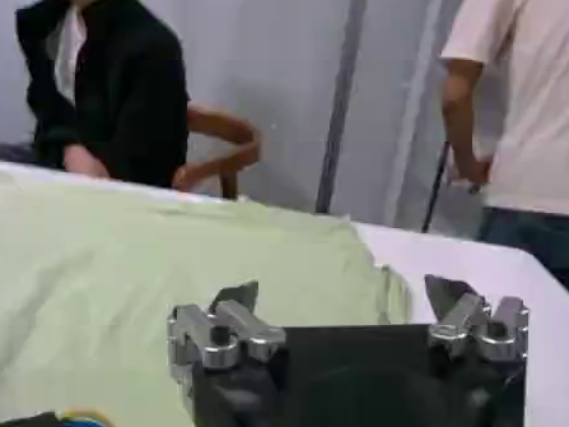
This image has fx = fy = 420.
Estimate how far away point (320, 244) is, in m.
0.588
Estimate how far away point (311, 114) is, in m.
1.884
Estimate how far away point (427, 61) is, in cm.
169.1
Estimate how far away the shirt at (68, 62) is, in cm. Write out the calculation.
Actual size ≈ 21.4 cm
Endpoints: (64, 96), (76, 7)
Size in pixels = √((76 - 64)² + (96 - 7)²) = 90 px
Distance = focal length × actual size / size in pixels = 420 × 21.4 / 90 = 99.9 cm
